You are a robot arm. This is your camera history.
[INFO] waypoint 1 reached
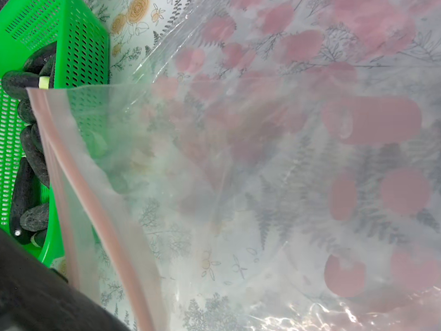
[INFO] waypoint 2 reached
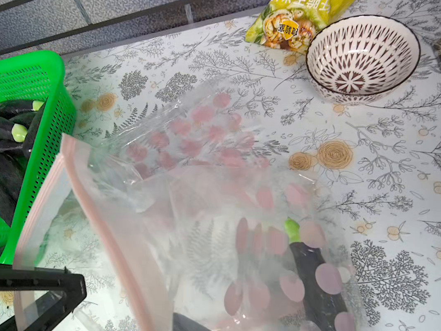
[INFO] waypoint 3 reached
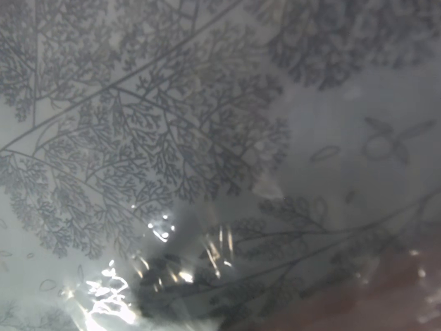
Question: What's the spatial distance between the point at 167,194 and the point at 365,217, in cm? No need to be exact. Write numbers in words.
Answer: Five centimetres

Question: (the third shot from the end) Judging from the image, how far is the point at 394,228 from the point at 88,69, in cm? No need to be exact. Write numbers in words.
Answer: Thirty-four centimetres

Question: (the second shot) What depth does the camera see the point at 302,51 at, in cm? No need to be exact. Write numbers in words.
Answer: Forty-seven centimetres

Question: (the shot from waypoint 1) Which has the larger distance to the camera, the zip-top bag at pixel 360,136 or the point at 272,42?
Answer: The point at 272,42

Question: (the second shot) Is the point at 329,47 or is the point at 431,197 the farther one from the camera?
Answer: The point at 329,47

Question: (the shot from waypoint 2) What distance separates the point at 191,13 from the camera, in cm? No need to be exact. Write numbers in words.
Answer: Fifty-seven centimetres

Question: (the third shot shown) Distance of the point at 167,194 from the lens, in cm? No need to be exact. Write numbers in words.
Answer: Nine centimetres

